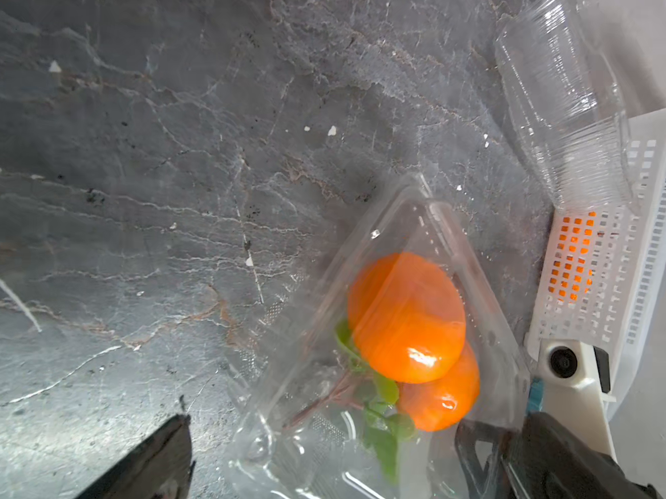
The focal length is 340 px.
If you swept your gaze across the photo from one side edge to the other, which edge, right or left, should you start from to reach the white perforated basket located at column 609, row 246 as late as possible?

left

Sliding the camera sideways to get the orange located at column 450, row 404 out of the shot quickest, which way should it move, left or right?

left

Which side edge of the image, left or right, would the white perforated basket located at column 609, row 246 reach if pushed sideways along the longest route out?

left

